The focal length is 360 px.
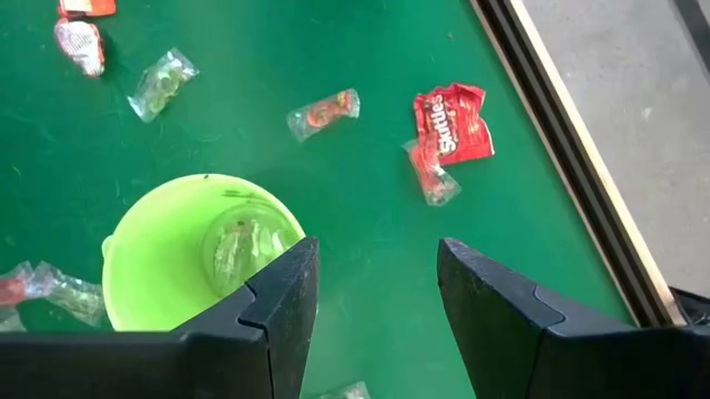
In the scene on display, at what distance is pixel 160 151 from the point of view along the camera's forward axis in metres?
0.364

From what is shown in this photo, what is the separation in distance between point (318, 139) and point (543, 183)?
0.233 metres

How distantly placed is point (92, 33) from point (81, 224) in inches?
7.45

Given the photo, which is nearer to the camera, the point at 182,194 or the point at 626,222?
the point at 182,194

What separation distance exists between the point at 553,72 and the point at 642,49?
1.200 m

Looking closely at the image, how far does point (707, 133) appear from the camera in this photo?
47.19 inches

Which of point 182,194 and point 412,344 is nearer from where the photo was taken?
point 182,194

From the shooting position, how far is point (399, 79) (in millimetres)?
367

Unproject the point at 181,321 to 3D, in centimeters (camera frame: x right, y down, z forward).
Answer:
(-14.5, 10.5, 30.3)

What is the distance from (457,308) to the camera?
0.091 metres

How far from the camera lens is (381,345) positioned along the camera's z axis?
361 millimetres

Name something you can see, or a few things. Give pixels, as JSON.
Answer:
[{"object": "clear-wrapped sweet", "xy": [236, 246]}, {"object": "clear sweet", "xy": [428, 176]}]

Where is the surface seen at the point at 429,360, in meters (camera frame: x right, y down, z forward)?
(0.078, 0.164, 0.361)

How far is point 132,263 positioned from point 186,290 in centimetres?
8.0

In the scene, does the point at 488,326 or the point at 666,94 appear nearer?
the point at 488,326

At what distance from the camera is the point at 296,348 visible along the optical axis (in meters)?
0.080

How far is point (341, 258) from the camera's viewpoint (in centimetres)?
36.3

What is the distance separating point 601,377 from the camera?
0.153 feet
